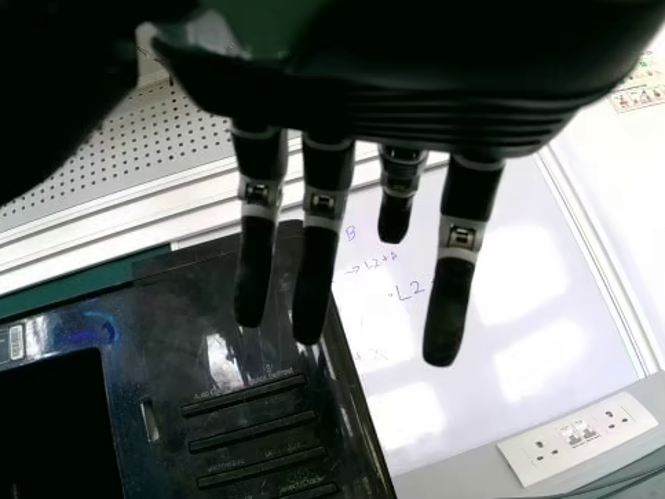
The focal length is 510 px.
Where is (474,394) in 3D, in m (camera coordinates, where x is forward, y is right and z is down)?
(0.644, 0.188, 0.196)

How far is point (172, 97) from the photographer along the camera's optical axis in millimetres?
975

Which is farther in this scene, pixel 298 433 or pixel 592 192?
pixel 592 192

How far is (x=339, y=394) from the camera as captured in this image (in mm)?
256

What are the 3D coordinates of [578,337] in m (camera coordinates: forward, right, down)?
(0.653, 0.346, 0.125)

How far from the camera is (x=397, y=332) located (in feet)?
2.277

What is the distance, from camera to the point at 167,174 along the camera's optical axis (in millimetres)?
885

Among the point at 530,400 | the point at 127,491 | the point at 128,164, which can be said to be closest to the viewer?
the point at 127,491

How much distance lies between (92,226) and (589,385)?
0.850 m

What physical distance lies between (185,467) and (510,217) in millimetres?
631

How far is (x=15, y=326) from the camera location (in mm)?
288

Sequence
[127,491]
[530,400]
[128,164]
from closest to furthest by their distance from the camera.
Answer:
[127,491] < [530,400] < [128,164]

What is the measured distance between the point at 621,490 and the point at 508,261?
0.359 metres

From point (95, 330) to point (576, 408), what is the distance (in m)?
0.597

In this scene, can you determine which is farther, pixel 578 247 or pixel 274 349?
pixel 578 247

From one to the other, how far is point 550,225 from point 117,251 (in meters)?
0.709

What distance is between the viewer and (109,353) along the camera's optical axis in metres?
0.278

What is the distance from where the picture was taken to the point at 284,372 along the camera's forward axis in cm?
26.3

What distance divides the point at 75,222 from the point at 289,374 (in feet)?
2.502

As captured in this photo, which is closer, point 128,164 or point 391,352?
point 391,352

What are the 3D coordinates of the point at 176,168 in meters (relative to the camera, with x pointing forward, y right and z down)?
(0.889, -0.284, -0.145)

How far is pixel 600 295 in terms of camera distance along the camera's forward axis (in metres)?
0.670

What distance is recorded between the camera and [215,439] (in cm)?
24.6
